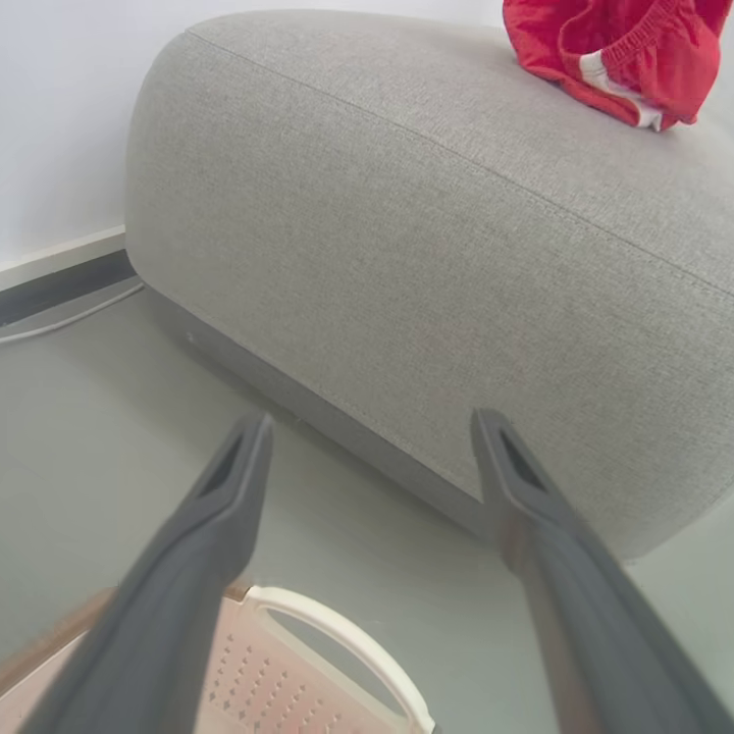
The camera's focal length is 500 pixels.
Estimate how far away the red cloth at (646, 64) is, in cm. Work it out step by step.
Physical size ~ 14.0 cm
Opposite edges: (521, 64), (718, 64)
Apparent size = 718 - 521 = 197 px
Depth = focal length * physical size / apparent size = 500 * 14.0 / 197 = 35.5 cm
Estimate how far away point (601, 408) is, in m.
0.315
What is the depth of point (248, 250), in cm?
39.3
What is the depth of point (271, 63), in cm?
35.4
